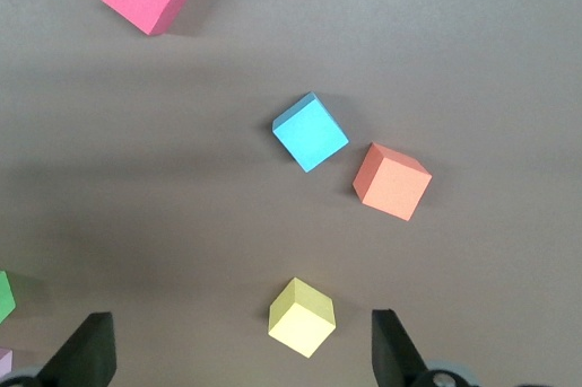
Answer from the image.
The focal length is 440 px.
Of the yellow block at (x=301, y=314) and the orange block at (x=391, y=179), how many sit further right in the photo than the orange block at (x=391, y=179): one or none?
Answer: none
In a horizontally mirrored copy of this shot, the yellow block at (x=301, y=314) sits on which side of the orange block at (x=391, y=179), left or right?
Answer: right
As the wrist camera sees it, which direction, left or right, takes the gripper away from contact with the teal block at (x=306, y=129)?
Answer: left
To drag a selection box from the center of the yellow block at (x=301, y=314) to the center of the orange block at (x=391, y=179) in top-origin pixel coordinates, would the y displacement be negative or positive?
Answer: negative
